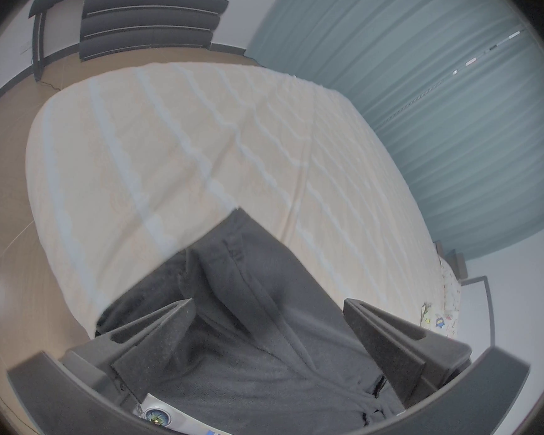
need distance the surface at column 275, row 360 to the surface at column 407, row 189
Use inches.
50.9 inches
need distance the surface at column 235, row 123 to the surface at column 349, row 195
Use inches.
10.6 inches
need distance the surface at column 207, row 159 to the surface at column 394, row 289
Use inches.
19.0 inches
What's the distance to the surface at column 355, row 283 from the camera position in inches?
9.8 inches
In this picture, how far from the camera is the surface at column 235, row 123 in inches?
9.3 inches
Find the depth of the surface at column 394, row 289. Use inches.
12.9 inches
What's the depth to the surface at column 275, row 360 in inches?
5.0 inches
